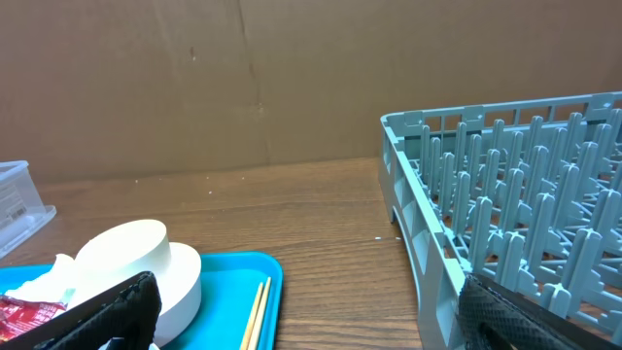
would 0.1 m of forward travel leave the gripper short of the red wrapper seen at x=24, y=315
yes
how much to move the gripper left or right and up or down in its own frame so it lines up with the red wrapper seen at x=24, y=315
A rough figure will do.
left: 29 cm, down: 19 cm
